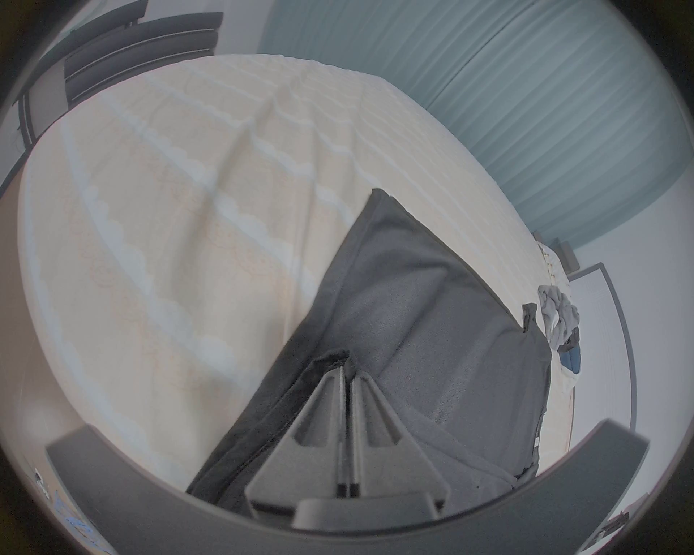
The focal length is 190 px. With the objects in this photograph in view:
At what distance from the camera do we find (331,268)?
5.36 inches

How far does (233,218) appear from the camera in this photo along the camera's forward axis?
115 millimetres

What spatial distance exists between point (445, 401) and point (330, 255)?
15.9 centimetres

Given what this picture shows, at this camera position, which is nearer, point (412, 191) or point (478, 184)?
point (412, 191)

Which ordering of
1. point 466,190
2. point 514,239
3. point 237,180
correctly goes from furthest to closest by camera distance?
1. point 514,239
2. point 466,190
3. point 237,180

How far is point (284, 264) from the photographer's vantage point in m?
0.12

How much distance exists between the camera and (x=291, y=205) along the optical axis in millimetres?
140

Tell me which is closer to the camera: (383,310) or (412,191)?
(383,310)

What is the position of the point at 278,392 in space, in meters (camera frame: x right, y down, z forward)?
(-0.037, 0.062, 0.089)

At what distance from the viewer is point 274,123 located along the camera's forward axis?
169mm

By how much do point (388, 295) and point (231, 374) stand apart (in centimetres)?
11.8

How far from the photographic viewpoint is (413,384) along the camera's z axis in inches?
4.98

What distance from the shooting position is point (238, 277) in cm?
10.5

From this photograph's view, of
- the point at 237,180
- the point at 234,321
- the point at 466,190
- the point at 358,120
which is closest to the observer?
the point at 234,321

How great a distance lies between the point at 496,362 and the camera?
7.37 inches

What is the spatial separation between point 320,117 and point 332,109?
6.1 cm

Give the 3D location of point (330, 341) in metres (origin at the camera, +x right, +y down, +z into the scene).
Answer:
(-0.010, 0.040, 0.115)

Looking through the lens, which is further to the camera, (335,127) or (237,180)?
(335,127)

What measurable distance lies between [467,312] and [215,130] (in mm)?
329

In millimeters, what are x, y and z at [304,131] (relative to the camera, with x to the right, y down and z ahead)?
(-47, -169, 180)

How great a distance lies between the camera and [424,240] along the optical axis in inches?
7.56

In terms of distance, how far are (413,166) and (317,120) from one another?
17.0 centimetres

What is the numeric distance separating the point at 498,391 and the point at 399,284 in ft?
0.67
